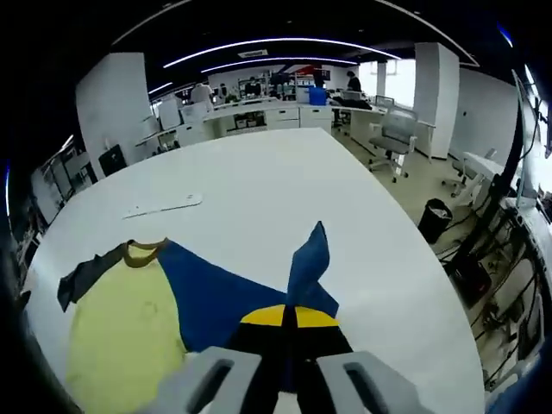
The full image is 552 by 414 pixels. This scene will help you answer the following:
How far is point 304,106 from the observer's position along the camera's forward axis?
6.156 feet

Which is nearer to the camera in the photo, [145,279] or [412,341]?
[412,341]

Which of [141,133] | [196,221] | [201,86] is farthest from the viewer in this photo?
[201,86]

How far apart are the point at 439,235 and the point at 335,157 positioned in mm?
1289

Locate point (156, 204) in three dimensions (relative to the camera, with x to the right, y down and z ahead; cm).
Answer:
(-36.1, -4.7, 41.6)

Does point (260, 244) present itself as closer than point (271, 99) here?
Yes

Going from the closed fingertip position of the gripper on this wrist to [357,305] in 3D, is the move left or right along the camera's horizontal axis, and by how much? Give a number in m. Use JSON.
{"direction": "right", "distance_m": 0.081}

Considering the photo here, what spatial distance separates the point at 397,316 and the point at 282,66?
7.129 metres

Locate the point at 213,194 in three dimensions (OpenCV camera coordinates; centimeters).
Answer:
(-18.0, -6.7, 42.6)

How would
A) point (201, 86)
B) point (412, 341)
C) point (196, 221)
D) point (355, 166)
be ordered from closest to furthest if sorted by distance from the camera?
1. point (412, 341)
2. point (196, 221)
3. point (355, 166)
4. point (201, 86)

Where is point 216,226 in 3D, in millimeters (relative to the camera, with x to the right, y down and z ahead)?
(-135, 10, 336)

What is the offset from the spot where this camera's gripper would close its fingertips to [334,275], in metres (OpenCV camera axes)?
(0.057, 0.021, 0.115)

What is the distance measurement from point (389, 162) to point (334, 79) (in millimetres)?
4878

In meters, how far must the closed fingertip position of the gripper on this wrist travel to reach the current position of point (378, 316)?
0.139

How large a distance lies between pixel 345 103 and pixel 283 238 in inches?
97.38

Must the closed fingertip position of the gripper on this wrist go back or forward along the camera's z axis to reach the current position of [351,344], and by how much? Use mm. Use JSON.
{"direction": "forward", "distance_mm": 39}

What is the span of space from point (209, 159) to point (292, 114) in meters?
1.714

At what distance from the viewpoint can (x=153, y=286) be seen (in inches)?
8.86

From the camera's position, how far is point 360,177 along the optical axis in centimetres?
44.7

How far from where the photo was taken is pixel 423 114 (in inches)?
99.96

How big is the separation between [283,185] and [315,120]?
6.488ft

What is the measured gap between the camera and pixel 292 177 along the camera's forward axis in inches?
18.15

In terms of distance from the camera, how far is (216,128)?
2275 mm

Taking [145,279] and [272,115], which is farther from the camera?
[272,115]

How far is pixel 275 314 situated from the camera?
0.097m

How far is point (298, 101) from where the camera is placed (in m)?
2.339

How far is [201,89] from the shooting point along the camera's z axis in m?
3.022
